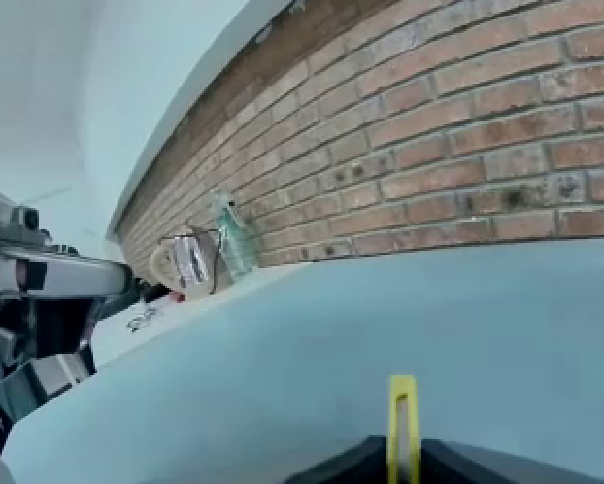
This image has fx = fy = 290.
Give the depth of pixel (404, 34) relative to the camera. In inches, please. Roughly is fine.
20 inches
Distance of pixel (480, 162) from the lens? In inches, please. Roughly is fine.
18 inches
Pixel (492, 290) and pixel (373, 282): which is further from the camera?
pixel (373, 282)
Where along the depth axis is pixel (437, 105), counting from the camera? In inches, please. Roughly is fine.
19 inches
